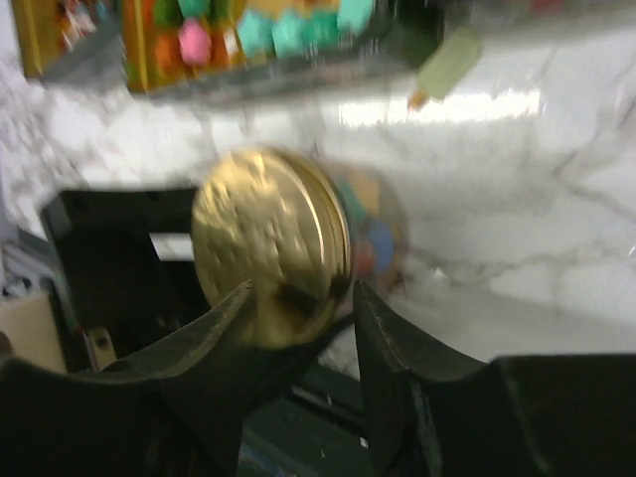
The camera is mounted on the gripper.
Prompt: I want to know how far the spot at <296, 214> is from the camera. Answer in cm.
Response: 14.3

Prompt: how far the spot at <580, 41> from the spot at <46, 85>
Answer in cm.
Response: 37.7

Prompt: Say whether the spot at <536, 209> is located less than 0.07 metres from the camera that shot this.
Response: no

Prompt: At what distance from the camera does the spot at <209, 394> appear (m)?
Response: 0.084

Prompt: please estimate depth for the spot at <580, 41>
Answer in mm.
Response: 137

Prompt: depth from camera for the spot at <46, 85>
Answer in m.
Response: 0.323

